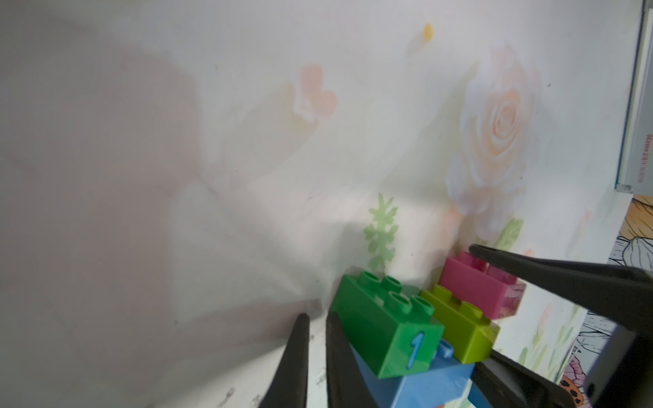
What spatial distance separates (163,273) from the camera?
0.222ft

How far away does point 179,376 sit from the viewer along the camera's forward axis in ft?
0.252

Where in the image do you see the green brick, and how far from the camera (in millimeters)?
(381, 328), 85 millimeters

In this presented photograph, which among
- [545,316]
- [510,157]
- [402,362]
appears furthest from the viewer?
[545,316]

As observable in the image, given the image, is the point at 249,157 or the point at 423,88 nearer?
the point at 249,157

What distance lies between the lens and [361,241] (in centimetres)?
10.5

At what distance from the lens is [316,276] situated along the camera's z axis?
0.317ft

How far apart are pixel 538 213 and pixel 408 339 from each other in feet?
0.691

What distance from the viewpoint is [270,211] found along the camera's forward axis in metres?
0.080

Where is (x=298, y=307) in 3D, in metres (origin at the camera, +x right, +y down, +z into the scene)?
(-0.009, 0.043, 0.095)

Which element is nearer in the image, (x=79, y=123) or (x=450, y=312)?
(x=79, y=123)

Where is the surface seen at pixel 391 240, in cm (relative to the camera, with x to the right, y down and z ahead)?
(3.6, 2.1, 11.5)

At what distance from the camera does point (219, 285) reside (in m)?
0.077

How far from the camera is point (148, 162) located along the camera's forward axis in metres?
0.060

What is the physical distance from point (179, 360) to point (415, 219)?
11.4cm

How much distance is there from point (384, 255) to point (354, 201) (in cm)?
3.6

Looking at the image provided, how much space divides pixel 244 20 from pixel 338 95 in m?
0.035

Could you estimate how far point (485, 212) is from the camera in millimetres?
158
